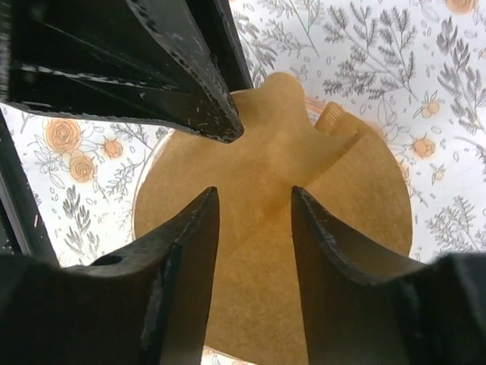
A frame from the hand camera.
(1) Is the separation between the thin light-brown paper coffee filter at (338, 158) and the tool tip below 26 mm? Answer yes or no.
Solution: no
